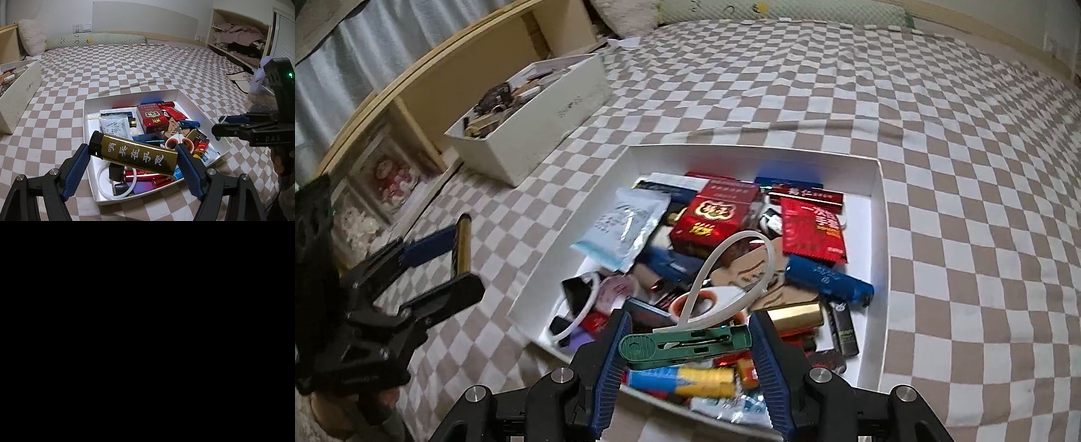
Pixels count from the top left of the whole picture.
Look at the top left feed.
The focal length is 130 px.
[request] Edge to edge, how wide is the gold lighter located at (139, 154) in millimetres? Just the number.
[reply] 22
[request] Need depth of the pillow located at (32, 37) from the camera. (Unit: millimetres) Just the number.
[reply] 592
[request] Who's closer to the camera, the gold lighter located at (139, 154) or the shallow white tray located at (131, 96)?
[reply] gold lighter
